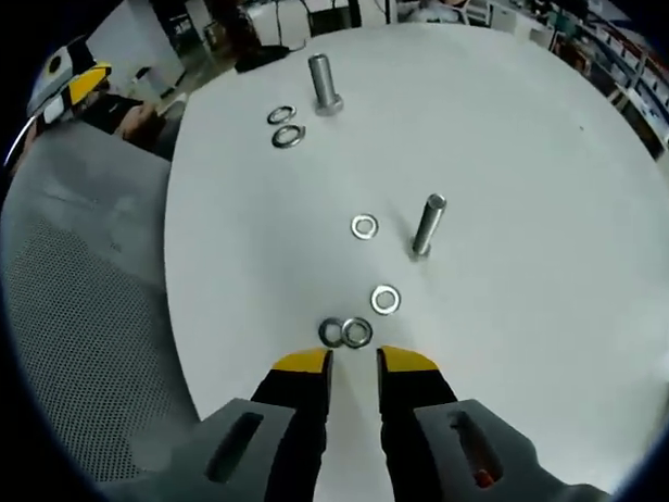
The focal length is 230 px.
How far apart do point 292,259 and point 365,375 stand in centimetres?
9.2

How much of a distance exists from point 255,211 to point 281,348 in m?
0.111

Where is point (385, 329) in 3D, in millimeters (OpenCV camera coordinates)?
(31, 48, 133)

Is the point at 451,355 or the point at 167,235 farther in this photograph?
the point at 167,235

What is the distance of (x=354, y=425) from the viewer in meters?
0.114

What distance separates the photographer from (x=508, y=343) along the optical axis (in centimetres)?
11.1

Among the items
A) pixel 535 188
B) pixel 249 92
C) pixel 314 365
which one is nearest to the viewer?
pixel 314 365

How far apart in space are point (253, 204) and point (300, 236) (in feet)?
0.186

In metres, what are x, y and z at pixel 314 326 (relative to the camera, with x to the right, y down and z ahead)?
(-0.013, 0.048, 0.142)

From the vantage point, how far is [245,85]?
0.968ft

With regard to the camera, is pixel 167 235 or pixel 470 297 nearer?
pixel 470 297

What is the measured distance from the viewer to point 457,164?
0.165m

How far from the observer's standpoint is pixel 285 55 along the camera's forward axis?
1.034 ft

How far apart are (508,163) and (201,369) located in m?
0.321

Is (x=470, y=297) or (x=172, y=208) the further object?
(x=172, y=208)

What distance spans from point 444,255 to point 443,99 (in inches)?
7.62

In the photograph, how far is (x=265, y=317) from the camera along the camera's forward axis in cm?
15.0

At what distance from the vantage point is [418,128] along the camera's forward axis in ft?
0.613

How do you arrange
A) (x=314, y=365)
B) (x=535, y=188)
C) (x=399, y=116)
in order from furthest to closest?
(x=399, y=116) → (x=535, y=188) → (x=314, y=365)

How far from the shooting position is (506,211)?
143mm

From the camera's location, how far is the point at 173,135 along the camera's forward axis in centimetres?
64.1

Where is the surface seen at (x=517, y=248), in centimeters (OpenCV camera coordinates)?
(13.5, -0.1, 13.2)

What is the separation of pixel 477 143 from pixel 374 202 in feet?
0.407
